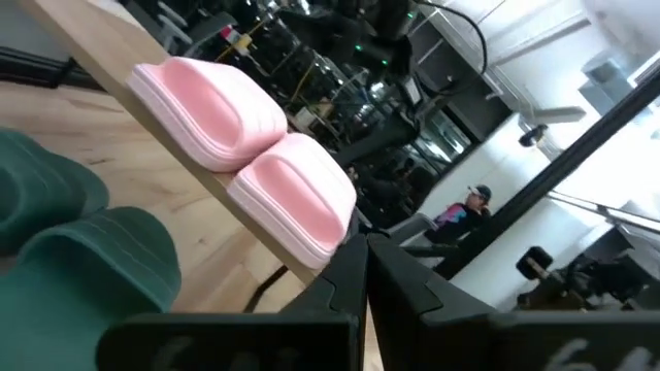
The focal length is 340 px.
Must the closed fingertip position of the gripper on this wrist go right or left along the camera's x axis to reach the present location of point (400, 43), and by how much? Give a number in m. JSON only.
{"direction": "right", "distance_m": 0.109}

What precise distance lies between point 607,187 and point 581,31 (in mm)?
1505

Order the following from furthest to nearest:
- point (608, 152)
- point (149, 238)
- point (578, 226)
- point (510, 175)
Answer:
point (510, 175)
point (578, 226)
point (608, 152)
point (149, 238)

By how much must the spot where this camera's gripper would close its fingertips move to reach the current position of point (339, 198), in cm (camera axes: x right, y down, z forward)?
(-0.5, -1.1, 17.1)

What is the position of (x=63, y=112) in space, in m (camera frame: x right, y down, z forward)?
(-0.349, -0.098, 0.426)

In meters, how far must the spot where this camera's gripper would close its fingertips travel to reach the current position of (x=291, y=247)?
0.151

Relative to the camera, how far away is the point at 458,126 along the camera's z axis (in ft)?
14.438

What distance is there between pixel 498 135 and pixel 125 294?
15.627 ft

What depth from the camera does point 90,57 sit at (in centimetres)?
24.3

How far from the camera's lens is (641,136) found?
2779 mm

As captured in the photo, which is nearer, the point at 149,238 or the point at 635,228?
the point at 149,238

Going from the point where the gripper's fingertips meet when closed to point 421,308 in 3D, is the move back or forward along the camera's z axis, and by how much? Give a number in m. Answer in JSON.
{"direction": "back", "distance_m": 0.049}

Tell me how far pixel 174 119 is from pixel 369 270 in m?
0.211

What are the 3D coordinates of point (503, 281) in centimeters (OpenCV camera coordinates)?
(198.8, 108.5, 387.2)

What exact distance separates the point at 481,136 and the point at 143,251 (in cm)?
468.0

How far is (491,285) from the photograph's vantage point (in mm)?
3909

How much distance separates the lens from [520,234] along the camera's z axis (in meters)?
3.896

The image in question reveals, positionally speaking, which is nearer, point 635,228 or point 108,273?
point 108,273

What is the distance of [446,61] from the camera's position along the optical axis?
4.105 metres

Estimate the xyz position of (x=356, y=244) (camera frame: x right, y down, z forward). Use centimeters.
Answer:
(0.7, 1.6, 9.6)

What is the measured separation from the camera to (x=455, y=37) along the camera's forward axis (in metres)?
4.007

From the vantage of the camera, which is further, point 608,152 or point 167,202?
point 608,152

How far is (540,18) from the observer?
3.352m

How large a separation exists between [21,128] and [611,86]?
151.80 inches

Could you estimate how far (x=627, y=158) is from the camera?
9.683ft

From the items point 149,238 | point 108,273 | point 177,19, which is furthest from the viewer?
point 177,19

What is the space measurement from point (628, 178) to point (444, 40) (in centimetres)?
242.4
